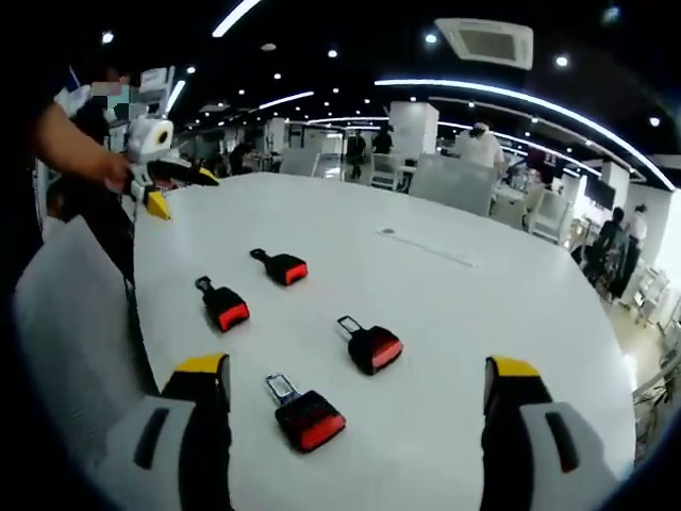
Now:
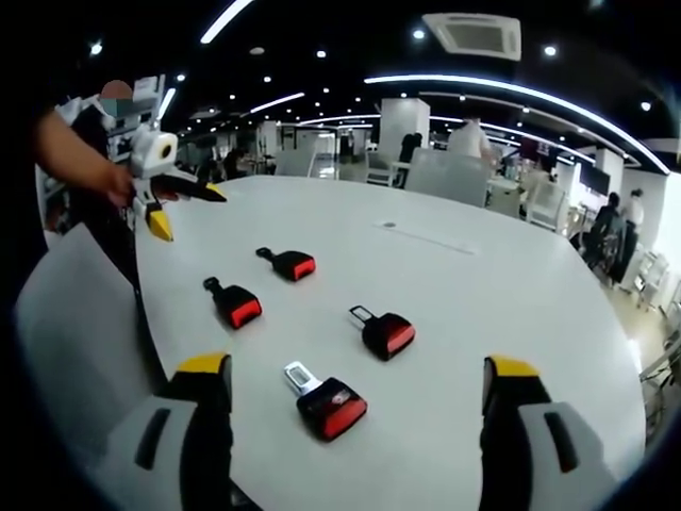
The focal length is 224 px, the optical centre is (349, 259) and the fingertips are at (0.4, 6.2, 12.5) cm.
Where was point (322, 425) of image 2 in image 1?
[299, 437]
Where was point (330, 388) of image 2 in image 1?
[309, 401]
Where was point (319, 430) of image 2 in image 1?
[297, 442]
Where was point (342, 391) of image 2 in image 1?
[321, 405]
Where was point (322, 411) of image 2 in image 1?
[300, 424]
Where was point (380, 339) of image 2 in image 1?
[366, 353]
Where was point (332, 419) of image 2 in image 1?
[309, 433]
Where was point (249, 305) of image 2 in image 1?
[237, 308]
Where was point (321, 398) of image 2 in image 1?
[300, 411]
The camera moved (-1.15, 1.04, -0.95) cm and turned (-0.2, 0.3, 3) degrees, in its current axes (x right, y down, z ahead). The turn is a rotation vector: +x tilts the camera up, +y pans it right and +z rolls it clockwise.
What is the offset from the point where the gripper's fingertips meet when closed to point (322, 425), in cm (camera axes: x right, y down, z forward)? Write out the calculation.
Match in image 1: (299, 437)
Lens distortion: too large to triangulate
Depth by eye ≈ 14.2 cm
Right of the camera ≈ -2.1 cm
Down from the camera ≈ 13.2 cm
Offset = (right, down, depth) - fingertips = (-2.1, 13.2, 14.2) - (0.4, 6.2, 12.5) = (-2.5, 7.0, 1.7) cm
Is that point where the fingertips would close? no
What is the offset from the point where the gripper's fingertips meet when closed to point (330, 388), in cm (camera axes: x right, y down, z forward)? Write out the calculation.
Match in image 1: (309, 401)
Lens distortion: too large to triangulate
Depth by eye ≈ 17.1 cm
Right of the camera ≈ -1.6 cm
Down from the camera ≈ 11.1 cm
Offset = (right, down, depth) - fingertips = (-1.6, 11.1, 17.1) - (0.4, 6.2, 12.5) = (-2.0, 4.9, 4.6) cm
Is that point where the fingertips would close? no
